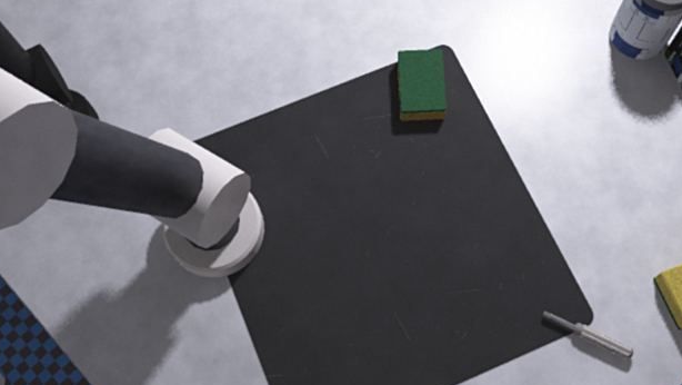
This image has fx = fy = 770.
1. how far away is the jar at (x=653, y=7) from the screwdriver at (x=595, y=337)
433 mm
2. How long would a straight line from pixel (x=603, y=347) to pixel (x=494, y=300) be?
146 mm
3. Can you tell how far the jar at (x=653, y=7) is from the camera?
993 mm
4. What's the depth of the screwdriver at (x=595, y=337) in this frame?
948 mm
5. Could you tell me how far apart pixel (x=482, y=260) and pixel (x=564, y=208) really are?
135 mm
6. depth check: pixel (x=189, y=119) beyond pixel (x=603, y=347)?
Yes
